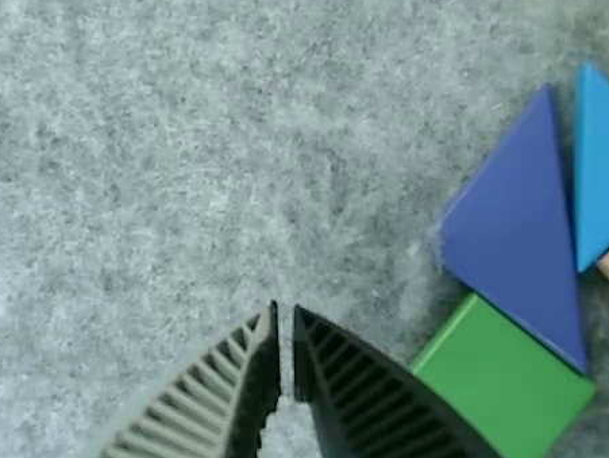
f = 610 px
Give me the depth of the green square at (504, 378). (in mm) 134mm
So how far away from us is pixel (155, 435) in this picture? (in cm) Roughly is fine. 9cm
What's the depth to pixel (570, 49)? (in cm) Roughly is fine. 14cm
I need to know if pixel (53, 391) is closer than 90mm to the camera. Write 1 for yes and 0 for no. 0
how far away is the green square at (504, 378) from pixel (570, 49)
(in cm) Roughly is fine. 8cm
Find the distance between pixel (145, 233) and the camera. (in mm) 159mm
